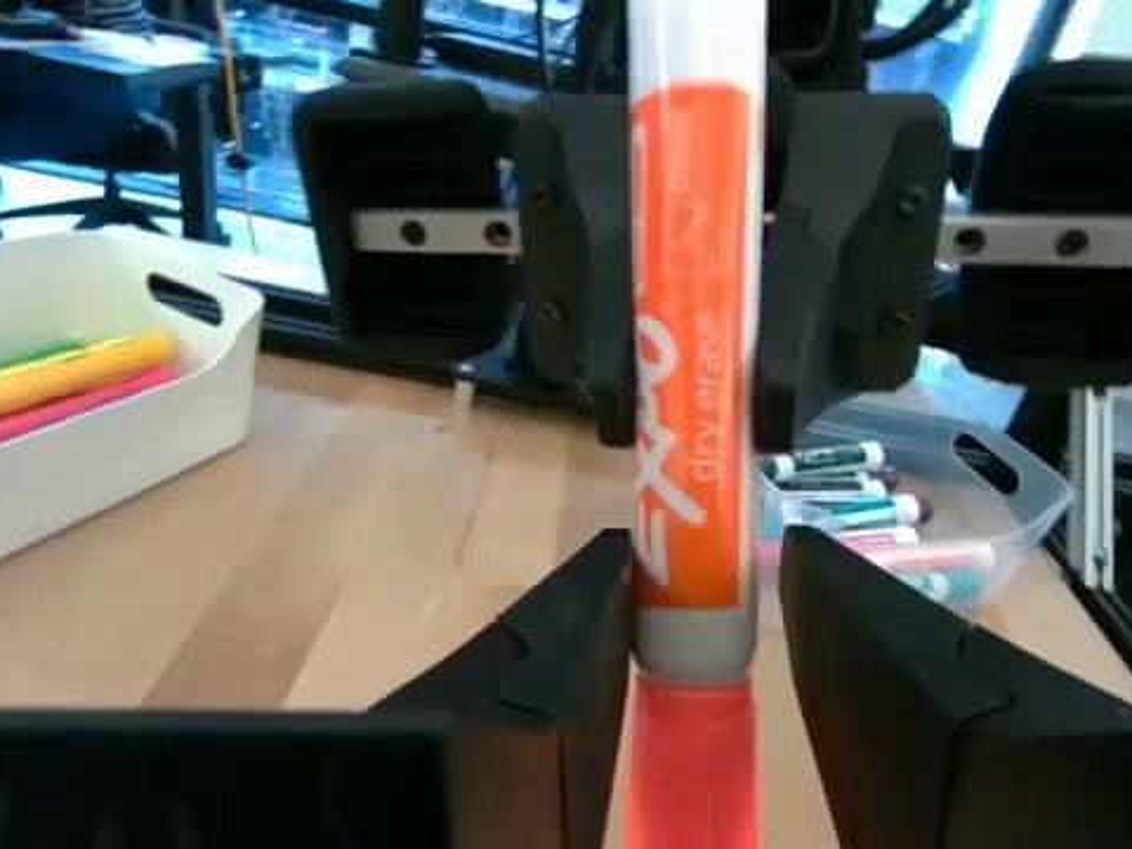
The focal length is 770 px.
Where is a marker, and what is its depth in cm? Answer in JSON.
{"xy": [696, 74], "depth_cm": 9.1}
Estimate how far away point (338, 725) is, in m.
0.035
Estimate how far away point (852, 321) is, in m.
0.157
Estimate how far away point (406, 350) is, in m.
0.193
